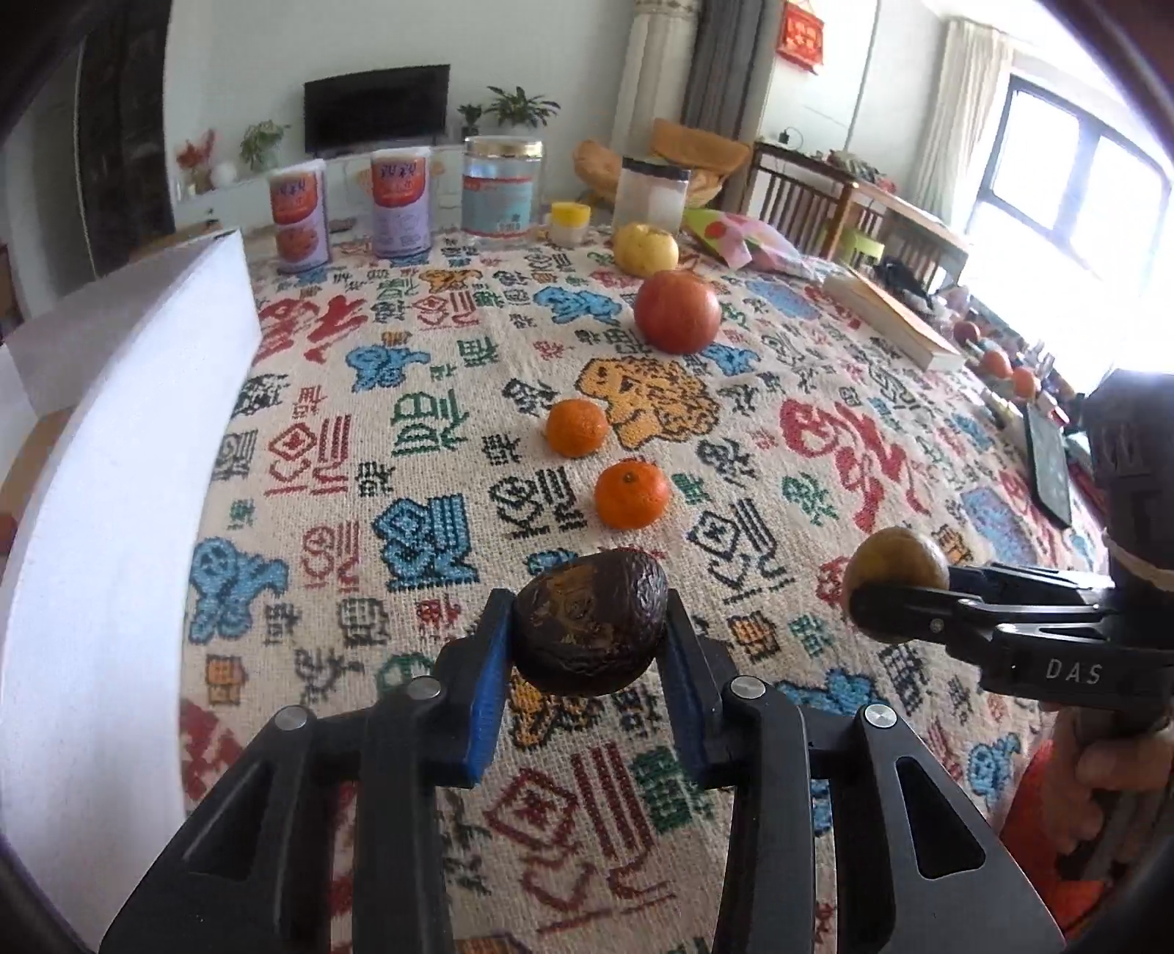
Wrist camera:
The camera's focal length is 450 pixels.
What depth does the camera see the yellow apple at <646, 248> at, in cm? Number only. 40.2
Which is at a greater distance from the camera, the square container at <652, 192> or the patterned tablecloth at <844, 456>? square container
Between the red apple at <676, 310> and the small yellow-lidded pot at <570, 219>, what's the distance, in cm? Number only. 24.8
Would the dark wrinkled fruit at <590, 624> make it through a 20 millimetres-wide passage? Nope.
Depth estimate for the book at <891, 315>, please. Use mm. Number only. 454
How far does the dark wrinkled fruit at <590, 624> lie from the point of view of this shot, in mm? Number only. 103
